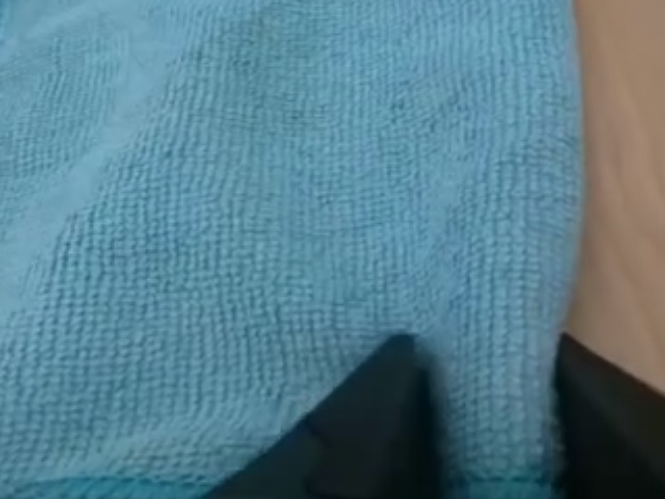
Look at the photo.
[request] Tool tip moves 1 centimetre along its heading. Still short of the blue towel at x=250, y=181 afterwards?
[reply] Yes.
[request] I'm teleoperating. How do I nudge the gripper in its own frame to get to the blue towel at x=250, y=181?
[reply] You'd move 4.1 centimetres left, 2.6 centimetres up and 2.2 centimetres forward.
